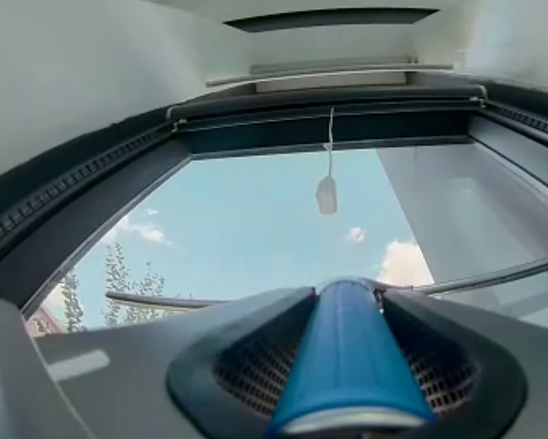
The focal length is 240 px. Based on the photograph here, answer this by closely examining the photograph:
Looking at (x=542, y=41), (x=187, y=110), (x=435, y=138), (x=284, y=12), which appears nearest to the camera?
(x=542, y=41)

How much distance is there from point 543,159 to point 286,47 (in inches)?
44.13

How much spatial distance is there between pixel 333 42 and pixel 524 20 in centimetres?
87.9

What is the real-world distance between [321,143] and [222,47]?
593mm

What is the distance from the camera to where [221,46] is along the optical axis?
29.36 inches

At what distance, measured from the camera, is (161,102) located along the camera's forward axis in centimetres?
52.7

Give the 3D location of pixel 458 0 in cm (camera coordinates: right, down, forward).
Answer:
(85.5, -109.3, 68.1)

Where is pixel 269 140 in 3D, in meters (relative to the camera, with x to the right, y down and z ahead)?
(-0.013, -0.162, 0.500)

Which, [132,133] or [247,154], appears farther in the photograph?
[247,154]

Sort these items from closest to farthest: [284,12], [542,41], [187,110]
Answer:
[542,41] < [187,110] < [284,12]

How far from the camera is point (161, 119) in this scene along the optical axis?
0.521 m

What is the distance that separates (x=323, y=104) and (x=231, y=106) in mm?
190

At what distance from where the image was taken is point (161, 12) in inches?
17.84

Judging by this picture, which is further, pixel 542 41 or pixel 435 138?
pixel 435 138

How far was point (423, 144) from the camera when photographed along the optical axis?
43.7cm

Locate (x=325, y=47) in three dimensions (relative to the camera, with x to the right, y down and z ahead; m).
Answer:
(0.194, -0.784, 0.940)

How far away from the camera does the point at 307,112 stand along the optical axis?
0.427 metres

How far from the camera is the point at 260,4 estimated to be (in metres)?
0.970

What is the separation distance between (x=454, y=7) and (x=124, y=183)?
92.1 centimetres

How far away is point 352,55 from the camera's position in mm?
926

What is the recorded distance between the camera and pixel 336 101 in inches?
16.33

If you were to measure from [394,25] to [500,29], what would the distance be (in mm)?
732

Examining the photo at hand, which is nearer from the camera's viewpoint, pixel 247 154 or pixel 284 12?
pixel 247 154
